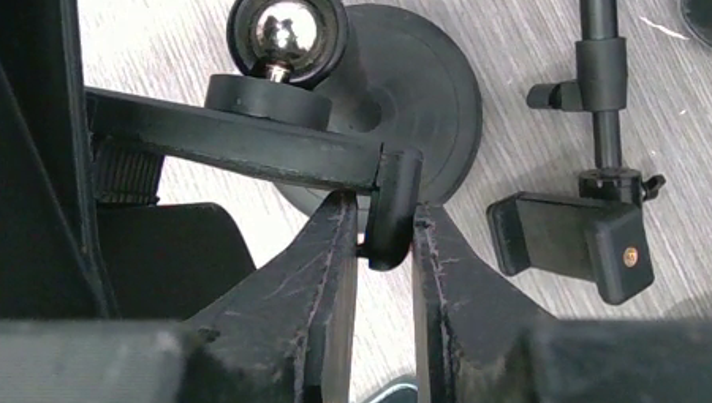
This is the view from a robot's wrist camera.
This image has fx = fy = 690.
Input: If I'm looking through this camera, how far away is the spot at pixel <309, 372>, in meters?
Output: Close to 0.073 m.
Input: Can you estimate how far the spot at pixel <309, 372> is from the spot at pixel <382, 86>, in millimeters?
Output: roughly 264 mm
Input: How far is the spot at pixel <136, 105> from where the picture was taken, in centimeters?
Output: Approximately 14.0 cm.
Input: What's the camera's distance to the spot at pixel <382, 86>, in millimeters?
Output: Somewhere near 327 mm.
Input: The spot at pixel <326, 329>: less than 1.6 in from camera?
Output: No.
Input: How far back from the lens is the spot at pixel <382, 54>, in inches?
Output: I'd say 12.9 in.
